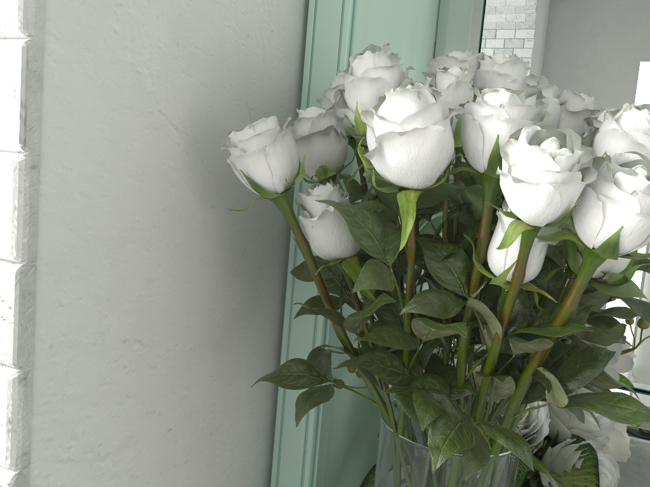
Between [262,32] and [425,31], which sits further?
[425,31]

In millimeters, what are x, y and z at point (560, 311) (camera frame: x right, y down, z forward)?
(162, 63, 388)

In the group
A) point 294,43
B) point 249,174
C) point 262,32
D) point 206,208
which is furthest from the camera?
point 294,43

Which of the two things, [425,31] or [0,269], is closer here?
[0,269]

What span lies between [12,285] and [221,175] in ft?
0.74

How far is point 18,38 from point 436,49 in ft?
2.62

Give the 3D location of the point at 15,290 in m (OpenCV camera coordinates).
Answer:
(-0.19, 0.04, 0.34)

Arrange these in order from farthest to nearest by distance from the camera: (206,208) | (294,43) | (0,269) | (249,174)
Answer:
(294,43) → (206,208) → (249,174) → (0,269)

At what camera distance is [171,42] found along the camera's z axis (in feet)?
1.45

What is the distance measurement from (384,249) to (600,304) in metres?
0.20

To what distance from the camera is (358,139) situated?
519 millimetres

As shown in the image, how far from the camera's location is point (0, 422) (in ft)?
1.15

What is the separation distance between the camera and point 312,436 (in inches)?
26.5

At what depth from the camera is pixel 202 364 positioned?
537 millimetres

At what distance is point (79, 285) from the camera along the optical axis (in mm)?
384

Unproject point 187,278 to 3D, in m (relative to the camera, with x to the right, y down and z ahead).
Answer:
(-0.12, 0.05, 0.50)

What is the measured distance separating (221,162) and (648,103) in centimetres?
73

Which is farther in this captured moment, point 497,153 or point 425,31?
point 425,31

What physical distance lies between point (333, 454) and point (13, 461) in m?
0.48

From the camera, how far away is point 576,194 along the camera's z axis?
32 centimetres

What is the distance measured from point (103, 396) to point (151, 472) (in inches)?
4.3

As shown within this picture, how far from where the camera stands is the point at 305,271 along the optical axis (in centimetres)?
52

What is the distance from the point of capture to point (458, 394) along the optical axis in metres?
0.45
